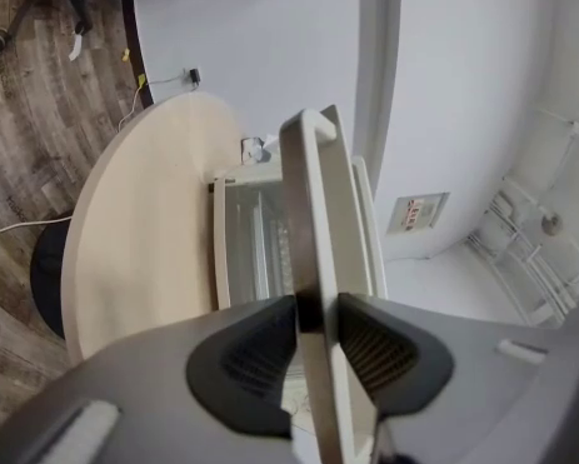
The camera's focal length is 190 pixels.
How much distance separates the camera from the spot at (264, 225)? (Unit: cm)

It's 31.9 centimetres away.

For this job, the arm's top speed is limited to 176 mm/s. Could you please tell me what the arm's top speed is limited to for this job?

176 mm/s

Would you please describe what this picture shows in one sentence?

A gripper with dark fingertips is holding a pale bar on the open door of a white box-like appliance, with a round light-wood table beside it in a white-walled room.

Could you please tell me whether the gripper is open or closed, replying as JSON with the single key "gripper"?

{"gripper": "closed"}

